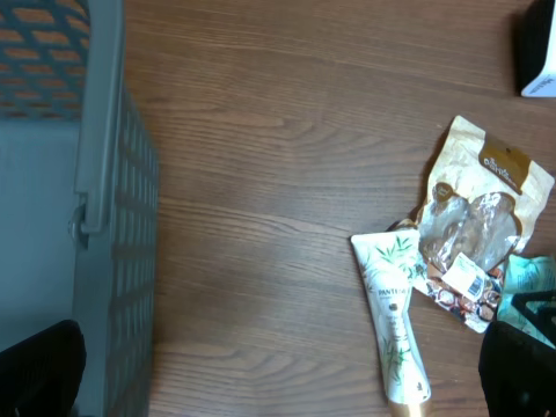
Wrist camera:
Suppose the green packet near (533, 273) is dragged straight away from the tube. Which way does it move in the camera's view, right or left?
right
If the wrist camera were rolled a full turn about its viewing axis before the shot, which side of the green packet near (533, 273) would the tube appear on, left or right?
left
